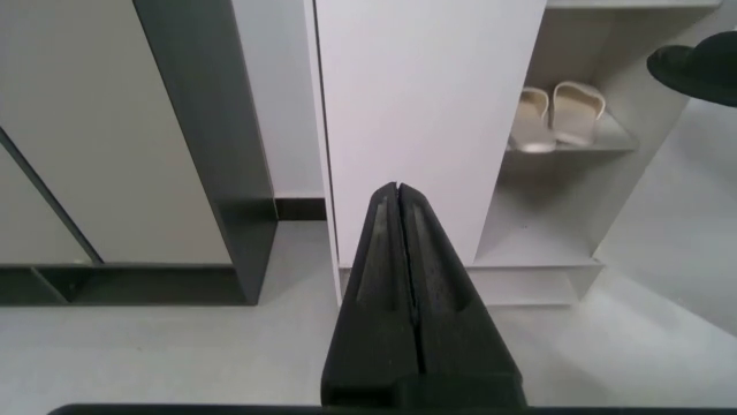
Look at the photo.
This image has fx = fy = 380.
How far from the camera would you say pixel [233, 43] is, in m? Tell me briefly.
Looks like 0.645 metres.

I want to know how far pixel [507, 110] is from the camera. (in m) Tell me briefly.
Depth: 0.472 metres.

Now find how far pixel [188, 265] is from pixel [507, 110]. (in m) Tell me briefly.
Just about 0.577 metres.

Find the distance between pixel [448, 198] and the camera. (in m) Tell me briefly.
Maybe 0.572 metres.

